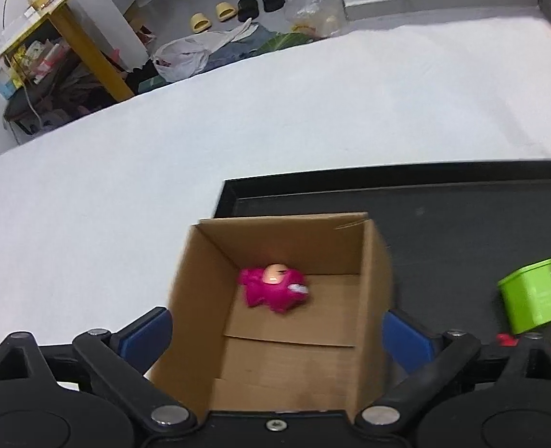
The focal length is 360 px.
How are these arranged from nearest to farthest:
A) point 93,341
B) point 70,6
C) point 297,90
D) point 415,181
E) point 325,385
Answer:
point 93,341
point 325,385
point 415,181
point 297,90
point 70,6

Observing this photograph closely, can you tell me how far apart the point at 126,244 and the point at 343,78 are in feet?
1.263

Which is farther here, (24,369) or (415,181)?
(415,181)

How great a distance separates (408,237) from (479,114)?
0.635ft

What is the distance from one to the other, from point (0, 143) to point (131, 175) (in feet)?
4.407

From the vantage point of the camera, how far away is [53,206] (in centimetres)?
59.3

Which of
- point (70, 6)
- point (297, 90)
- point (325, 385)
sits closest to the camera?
point (325, 385)

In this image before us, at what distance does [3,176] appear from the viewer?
789 millimetres

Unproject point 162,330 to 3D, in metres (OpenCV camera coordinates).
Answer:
(-0.039, 0.037, 0.116)

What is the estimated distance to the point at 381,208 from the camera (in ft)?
1.179

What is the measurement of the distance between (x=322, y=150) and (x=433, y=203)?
0.500 feet

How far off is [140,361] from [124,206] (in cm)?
45.1

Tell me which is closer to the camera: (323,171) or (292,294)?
(292,294)

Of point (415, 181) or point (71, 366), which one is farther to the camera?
point (415, 181)

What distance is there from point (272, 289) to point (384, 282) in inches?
3.93

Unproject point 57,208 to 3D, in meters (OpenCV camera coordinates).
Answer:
(-0.407, -0.029, 0.583)

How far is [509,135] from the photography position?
34.4cm

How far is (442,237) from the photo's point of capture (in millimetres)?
320

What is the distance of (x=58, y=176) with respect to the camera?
0.641 metres

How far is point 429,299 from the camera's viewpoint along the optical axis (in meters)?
0.296

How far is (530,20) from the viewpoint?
1.351 ft

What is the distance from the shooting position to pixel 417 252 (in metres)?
0.322

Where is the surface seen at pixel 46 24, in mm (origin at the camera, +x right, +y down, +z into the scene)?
(-1037, -904, 1196)
